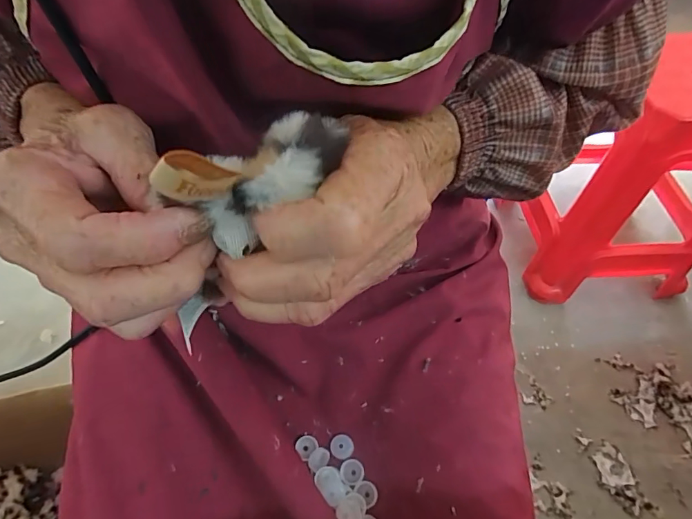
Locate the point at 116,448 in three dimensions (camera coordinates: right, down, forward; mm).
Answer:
(-143, 118, 278)

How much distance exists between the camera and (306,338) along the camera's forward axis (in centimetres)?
33.7

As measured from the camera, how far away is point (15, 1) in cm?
19.3

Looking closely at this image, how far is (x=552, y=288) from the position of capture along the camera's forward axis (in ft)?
3.513

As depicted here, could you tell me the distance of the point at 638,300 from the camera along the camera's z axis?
109.7 cm

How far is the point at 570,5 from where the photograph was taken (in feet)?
0.744

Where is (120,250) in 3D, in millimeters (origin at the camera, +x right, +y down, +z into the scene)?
(-74, -3, 145)

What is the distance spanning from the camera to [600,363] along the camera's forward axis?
99.6 centimetres

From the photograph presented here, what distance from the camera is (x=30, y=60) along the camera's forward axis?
0.253 metres

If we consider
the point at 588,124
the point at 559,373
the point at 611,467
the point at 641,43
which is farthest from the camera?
the point at 559,373

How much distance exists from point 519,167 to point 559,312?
0.925 metres

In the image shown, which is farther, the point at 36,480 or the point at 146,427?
the point at 36,480

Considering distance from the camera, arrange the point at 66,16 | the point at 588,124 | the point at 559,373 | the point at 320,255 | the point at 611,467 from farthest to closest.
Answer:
1. the point at 559,373
2. the point at 611,467
3. the point at 588,124
4. the point at 66,16
5. the point at 320,255

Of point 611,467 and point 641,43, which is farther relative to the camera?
point 611,467

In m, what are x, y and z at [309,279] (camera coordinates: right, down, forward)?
(-0.013, 0.007, 0.152)

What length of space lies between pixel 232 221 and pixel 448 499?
9.21 inches

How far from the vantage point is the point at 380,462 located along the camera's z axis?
31.5cm

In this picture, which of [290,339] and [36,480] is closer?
[290,339]

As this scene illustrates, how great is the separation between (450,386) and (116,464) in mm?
221

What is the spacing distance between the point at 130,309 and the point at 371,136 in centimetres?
10.5

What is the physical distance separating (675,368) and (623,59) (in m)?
0.966

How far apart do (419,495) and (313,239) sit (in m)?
0.232

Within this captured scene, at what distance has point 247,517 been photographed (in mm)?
276
